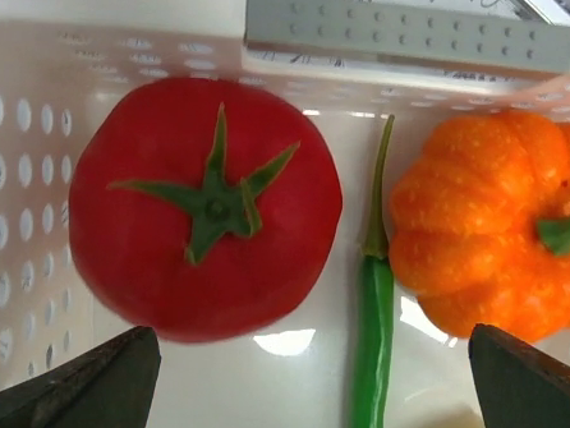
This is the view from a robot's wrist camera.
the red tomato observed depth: 0.145 m
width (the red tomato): 0.074 m
